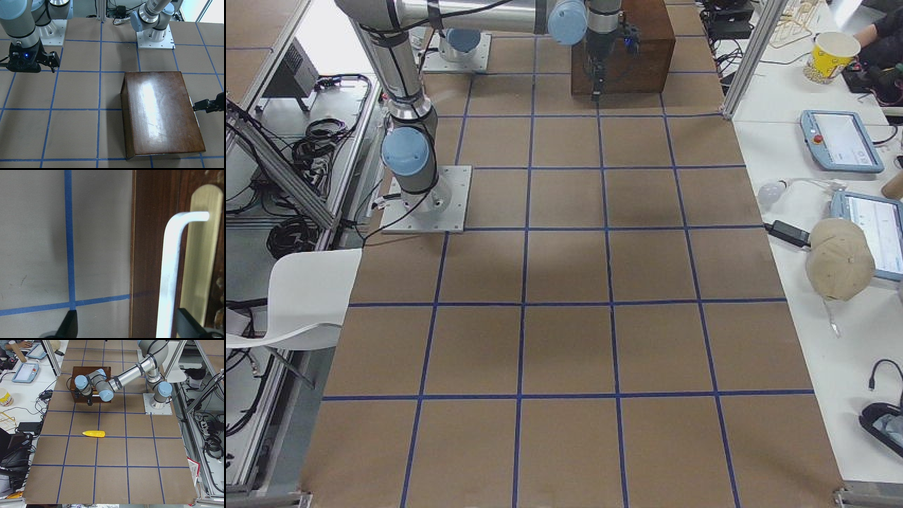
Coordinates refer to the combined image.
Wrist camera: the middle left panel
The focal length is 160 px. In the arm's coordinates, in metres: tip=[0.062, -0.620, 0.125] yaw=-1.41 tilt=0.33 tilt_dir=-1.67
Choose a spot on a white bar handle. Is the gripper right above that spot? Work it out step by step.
White bar handle: at (171, 274)
Going straight down, the gripper lands at: (96, 274)
Error right in the image ≈ 0.030 m
Error up in the image ≈ 0.045 m
Image right, in the arm's axes = (cos(yaw), sin(yaw)) = (cos(-1.41), sin(-1.41)) = (0.160, -0.987)
Image up, in the arm's axes = (-sin(yaw), cos(yaw)) = (0.987, 0.160)
Move = error right × image right + error up × image up = 0.030 × (0.160, -0.987) + 0.045 × (0.987, 0.160) = (0.049, -0.022) m
Target = tip + move = (0.062, -0.620) + (0.049, -0.022) = (0.111, -0.642) m
Length of the move = √(0.049² + (-0.022)²) = 0.054 m
Lined up (within 0.02 m)? 0.054 ≥ 0.02, so no
